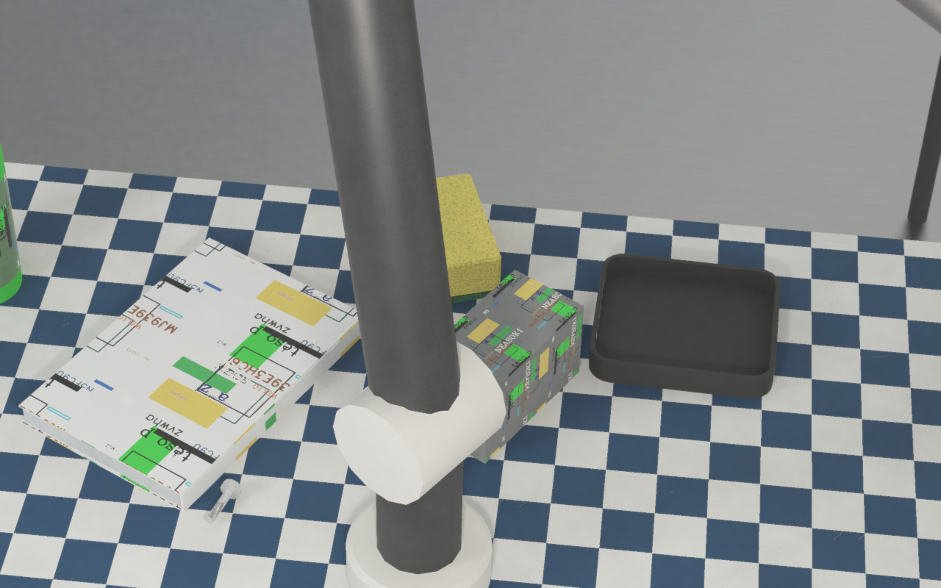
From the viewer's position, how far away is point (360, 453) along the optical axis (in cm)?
142.1

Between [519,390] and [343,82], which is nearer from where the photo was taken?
[343,82]

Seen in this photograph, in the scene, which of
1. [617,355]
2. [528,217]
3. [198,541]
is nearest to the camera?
[198,541]

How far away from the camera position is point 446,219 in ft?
5.704

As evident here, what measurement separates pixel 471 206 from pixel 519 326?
168mm

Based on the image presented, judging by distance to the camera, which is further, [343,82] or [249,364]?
[249,364]

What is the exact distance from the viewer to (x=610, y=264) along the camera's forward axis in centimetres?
174.2

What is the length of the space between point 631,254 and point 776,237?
12.9cm

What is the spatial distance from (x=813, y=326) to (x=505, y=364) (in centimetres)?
27.2

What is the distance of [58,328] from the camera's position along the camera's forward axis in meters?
1.701

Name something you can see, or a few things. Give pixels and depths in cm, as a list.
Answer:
- bolt (228, 492): 157.3 cm
- book (193, 373): 164.5 cm

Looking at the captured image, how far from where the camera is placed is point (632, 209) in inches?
127.40

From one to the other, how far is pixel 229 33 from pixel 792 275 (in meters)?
1.903

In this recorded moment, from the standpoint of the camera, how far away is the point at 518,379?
1.594 m

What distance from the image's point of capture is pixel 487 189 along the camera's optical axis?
3.260 m

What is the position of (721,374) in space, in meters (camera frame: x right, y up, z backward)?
(0.183, -0.059, -1.651)

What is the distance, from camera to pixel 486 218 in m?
1.742

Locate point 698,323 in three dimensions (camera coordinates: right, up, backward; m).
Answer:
(0.172, -0.023, -1.715)
